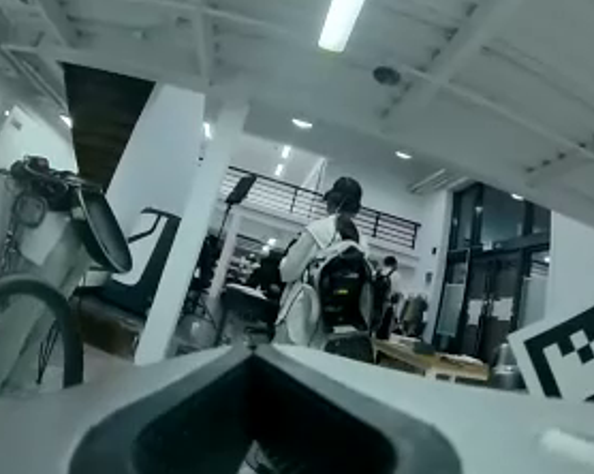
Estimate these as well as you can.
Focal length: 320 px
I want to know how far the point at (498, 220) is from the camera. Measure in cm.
approximately 632.0 cm
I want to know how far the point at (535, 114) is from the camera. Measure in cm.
approximately 242.8 cm
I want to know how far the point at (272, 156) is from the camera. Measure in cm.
approximately 607.6 cm
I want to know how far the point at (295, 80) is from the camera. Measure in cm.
approximately 282.4 cm
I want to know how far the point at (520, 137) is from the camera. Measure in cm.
approximately 281.7 cm
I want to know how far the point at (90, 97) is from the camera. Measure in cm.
approximately 314.4 cm
